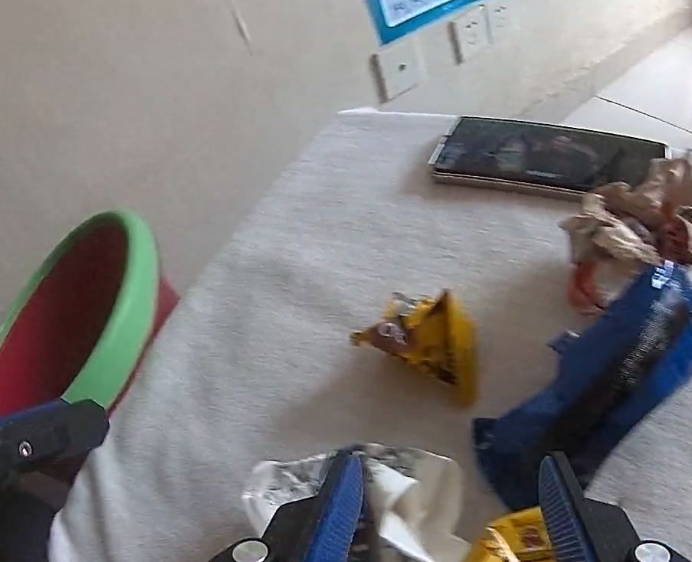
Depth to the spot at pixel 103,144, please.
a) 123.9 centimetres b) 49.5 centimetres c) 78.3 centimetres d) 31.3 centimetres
b)
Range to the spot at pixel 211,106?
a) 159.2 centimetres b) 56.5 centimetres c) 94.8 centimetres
b)
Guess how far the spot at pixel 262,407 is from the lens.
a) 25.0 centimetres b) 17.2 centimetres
a)
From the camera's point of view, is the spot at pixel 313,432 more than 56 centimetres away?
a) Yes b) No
b)
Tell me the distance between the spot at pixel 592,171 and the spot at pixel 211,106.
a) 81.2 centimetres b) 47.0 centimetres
b)
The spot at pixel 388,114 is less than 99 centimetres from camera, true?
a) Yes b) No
a)
